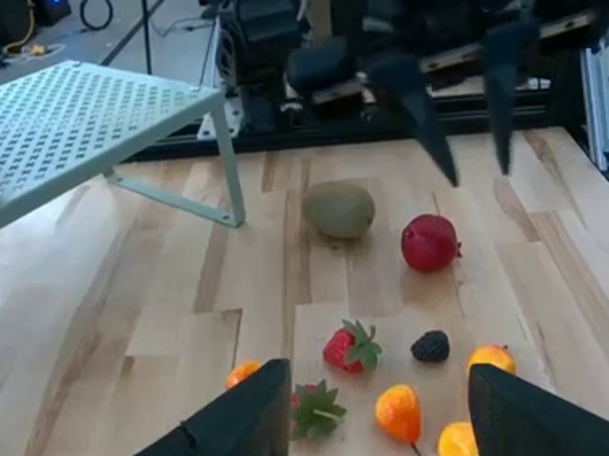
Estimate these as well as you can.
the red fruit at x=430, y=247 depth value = 42.4 cm
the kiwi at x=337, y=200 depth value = 46.8 cm
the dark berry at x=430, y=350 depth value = 36.4 cm
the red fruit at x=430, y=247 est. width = 4.4 cm
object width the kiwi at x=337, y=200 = 6.5 cm
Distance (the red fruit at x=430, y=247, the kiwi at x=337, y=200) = 9.9 cm
